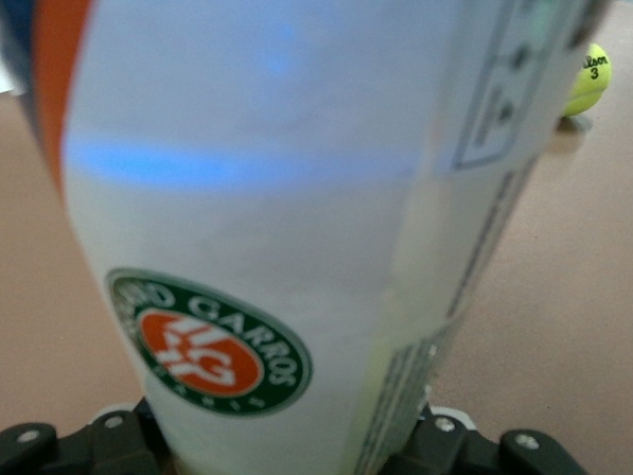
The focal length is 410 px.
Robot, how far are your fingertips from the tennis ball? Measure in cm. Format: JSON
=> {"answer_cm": 37.8}
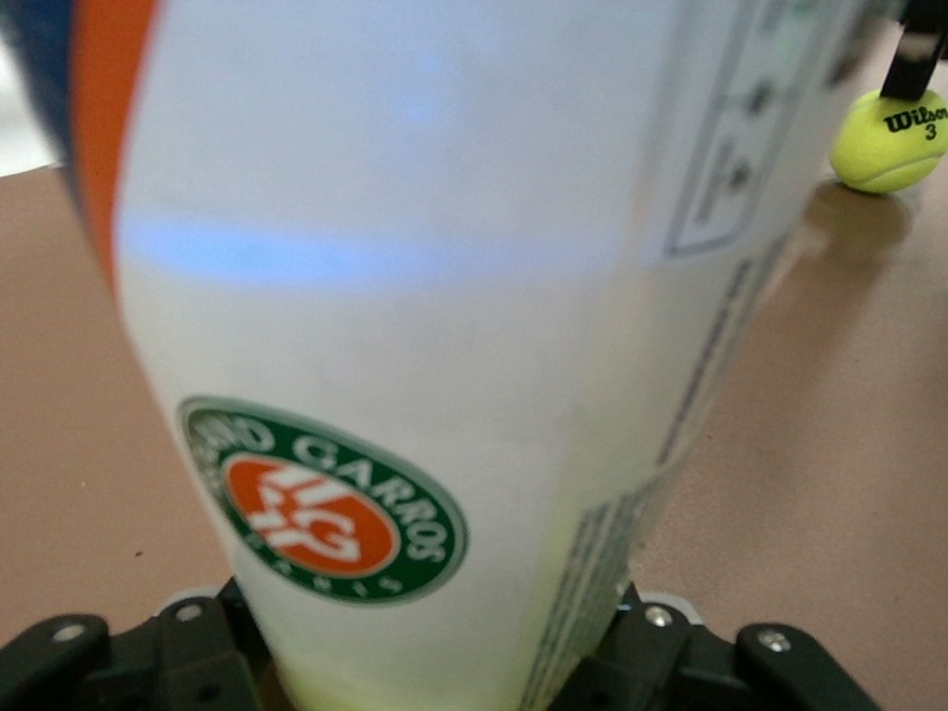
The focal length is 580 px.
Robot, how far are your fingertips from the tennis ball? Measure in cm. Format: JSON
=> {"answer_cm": 38.1}
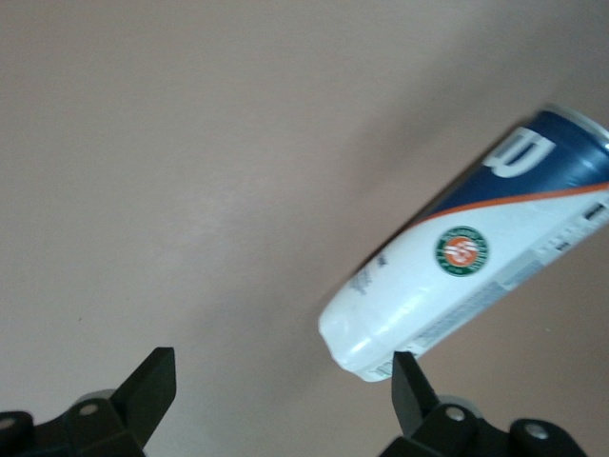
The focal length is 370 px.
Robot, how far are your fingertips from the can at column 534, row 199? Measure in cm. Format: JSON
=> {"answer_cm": 16.0}
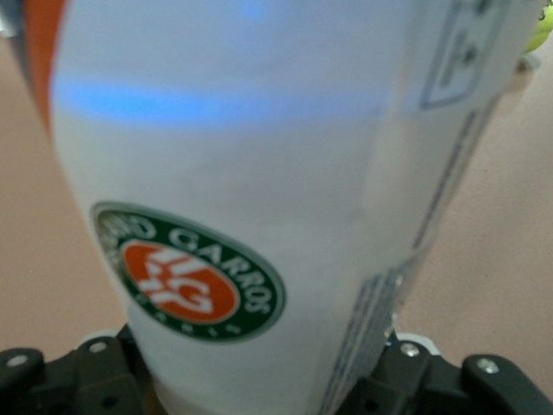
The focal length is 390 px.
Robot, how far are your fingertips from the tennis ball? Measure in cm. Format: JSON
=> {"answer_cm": 39.1}
